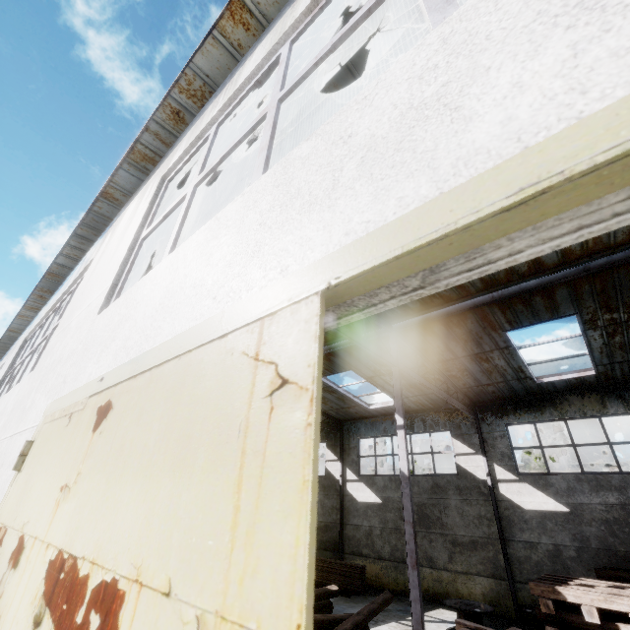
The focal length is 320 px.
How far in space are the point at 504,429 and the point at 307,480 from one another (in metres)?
16.8

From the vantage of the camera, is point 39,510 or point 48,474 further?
point 48,474

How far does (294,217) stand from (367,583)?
64.4 feet

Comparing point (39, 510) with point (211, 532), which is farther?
point (39, 510)

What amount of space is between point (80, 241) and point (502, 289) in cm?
1042

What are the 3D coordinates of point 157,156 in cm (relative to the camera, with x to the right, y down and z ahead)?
(-243, -246, 488)

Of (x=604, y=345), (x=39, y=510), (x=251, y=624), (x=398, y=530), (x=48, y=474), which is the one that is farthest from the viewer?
(x=398, y=530)

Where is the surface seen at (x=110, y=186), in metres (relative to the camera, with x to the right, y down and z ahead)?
(-3.48, -2.19, 5.37)

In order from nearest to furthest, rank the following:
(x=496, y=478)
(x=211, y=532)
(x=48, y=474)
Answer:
(x=211, y=532)
(x=48, y=474)
(x=496, y=478)

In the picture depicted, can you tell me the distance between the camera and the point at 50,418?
7.52ft

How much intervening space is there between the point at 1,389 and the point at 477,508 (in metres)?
17.3

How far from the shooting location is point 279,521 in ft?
2.02

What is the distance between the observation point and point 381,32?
3559 mm

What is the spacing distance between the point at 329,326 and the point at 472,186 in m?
0.59

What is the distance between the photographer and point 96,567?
99 cm

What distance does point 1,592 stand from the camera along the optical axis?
57.7 inches

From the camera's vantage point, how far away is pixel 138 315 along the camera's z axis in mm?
2041

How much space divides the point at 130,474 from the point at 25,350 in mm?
9268

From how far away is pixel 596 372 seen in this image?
38.3 ft

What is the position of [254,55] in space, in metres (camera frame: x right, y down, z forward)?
(-0.63, -2.70, 3.27)

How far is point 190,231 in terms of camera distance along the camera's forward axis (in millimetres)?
5469

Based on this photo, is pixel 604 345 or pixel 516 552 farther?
pixel 516 552

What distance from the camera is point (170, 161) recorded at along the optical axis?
4094mm
